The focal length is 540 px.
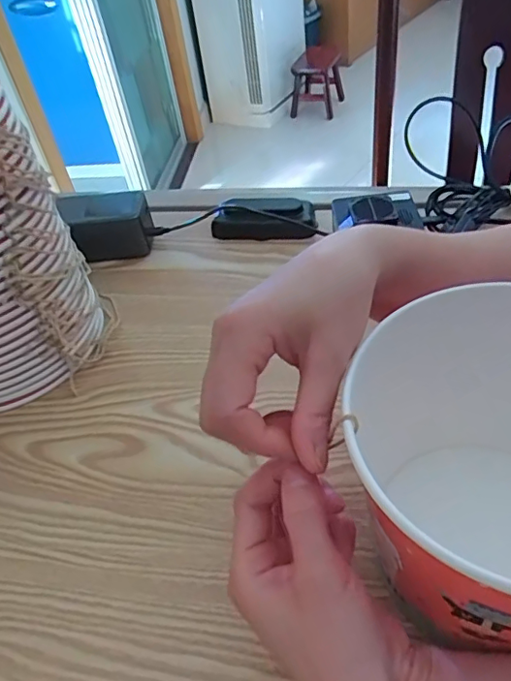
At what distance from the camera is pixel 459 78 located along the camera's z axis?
101.9 cm

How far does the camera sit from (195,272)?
0.55 m

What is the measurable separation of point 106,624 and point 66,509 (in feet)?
0.29

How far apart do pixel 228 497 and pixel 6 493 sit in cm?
15.7

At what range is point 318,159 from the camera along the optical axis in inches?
98.95

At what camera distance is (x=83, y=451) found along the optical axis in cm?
40.3

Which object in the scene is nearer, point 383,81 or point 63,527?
point 63,527

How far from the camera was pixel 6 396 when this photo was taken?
0.44m

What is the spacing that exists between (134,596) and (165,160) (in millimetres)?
2338

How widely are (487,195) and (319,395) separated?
39.3cm

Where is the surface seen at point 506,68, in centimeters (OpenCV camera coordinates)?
(47.5, -51.4, 100.0)

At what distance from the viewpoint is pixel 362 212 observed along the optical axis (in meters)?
0.49

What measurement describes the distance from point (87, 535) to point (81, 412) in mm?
107

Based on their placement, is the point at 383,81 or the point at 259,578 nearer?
the point at 259,578

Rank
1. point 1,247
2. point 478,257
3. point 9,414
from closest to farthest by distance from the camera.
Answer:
point 478,257 < point 1,247 < point 9,414

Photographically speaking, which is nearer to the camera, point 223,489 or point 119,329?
point 223,489

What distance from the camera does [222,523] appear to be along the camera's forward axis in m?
0.35

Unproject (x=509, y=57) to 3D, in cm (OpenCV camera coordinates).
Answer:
(47.6, -52.9, 99.0)

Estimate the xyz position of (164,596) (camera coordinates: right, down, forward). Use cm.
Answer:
(-5.4, 15.2, 32.1)

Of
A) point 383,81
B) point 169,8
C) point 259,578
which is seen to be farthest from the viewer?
point 169,8

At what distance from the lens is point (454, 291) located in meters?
0.28

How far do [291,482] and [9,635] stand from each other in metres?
0.20

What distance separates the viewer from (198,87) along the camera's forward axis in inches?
104.94
